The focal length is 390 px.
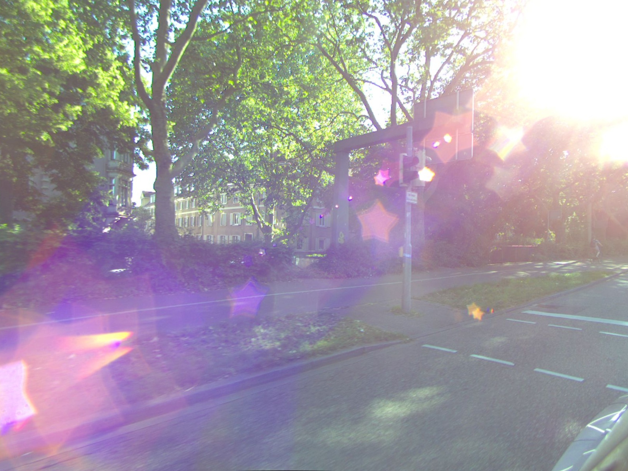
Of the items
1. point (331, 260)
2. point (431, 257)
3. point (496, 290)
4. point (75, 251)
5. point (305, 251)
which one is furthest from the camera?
point (305, 251)

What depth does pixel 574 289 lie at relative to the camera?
12.6 metres

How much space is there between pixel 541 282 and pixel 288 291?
8515mm

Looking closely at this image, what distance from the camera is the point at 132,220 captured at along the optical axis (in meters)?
8.49

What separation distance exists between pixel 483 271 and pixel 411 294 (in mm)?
7762

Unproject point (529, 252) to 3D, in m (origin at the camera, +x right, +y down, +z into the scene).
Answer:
(14.17, 1.04, 26.84)

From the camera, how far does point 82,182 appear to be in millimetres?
19495

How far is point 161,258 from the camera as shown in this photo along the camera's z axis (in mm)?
8773

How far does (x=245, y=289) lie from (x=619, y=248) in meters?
43.3

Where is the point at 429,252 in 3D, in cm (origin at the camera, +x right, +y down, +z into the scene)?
(480, 69, 1670)

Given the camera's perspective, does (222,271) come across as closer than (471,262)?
Yes

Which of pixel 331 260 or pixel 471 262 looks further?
pixel 471 262

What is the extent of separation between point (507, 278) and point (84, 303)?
39.5ft

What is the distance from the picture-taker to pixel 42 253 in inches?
276

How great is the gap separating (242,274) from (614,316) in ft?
26.8

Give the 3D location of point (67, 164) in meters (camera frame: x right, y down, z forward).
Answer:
(-12.77, -3.54, 19.26)

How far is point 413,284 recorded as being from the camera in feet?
38.2

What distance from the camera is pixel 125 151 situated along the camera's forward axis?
18.5 meters

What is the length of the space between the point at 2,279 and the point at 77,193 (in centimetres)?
1644

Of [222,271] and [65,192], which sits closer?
[222,271]

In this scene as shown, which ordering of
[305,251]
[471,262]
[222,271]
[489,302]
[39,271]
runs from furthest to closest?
[305,251]
[471,262]
[222,271]
[489,302]
[39,271]

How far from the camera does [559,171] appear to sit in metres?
26.5

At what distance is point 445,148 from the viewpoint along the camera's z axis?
38.5 ft
